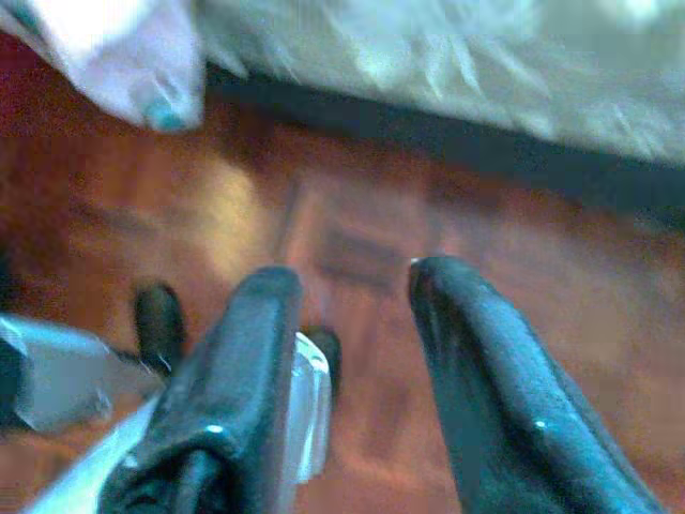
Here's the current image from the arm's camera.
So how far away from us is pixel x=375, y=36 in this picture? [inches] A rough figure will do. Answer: Approx. 17 in
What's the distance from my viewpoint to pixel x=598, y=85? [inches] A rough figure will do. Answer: Approx. 16 in
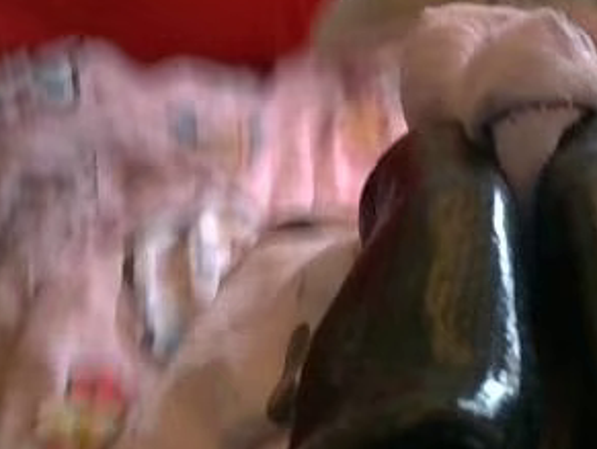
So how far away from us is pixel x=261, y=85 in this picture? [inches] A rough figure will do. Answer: Approx. 41 in
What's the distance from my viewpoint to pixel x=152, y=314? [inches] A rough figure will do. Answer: Approx. 28 in
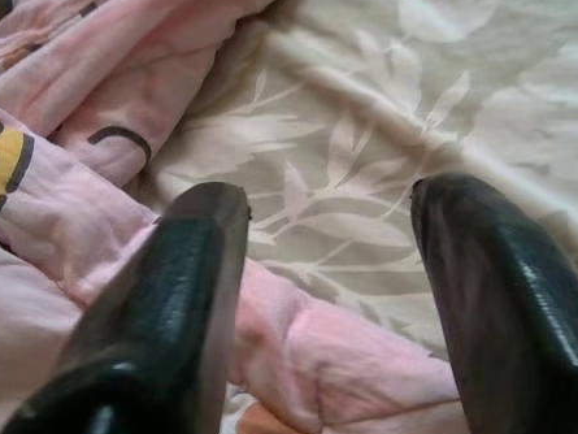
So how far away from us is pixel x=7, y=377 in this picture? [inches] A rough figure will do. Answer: Approx. 7 in
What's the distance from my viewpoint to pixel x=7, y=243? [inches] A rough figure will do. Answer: Approx. 8 in
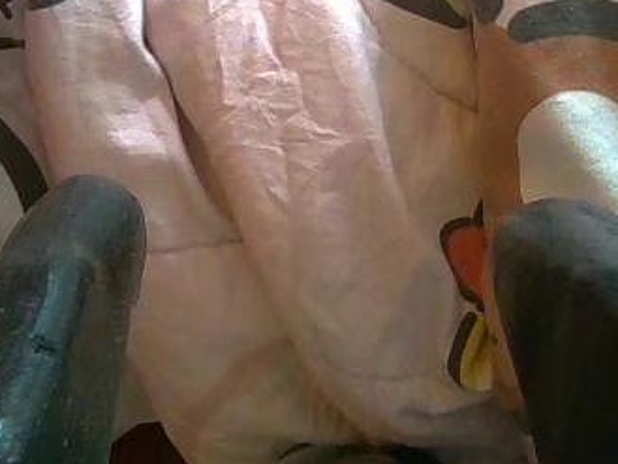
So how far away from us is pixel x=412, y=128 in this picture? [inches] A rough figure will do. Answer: Approx. 10 in
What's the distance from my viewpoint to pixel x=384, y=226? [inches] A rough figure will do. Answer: Approx. 10 in
